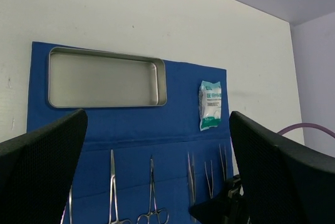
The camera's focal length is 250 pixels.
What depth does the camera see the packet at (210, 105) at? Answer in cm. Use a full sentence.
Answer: The packet at (210, 105) has a depth from the camera of 51.5 cm.
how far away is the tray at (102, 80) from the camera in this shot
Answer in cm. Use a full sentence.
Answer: The tray at (102, 80) sits 41.3 cm from the camera.
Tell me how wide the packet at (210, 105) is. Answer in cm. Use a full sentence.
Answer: In reality, the packet at (210, 105) is 5.0 cm wide.
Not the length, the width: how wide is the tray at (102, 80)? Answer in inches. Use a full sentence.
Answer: A gripper closing on the tray at (102, 80) needs an opening of about 3.7 in.
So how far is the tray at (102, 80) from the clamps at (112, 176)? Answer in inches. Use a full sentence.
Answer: The 3D distance between the tray at (102, 80) and the clamps at (112, 176) comes to 6.2 in.
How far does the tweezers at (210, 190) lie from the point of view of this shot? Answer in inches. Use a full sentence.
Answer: Relative to the camera, the tweezers at (210, 190) sits at a depth of 20.1 in.
